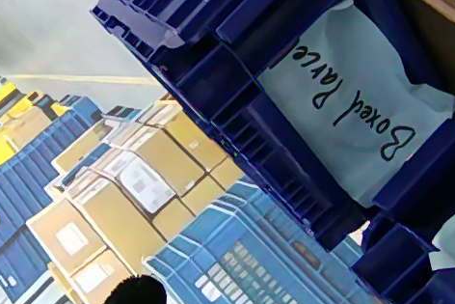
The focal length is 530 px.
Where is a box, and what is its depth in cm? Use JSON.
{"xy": [61, 227], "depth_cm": 61.0}
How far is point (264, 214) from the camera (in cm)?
57.0
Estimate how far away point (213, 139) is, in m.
0.60
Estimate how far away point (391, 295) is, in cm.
27.1
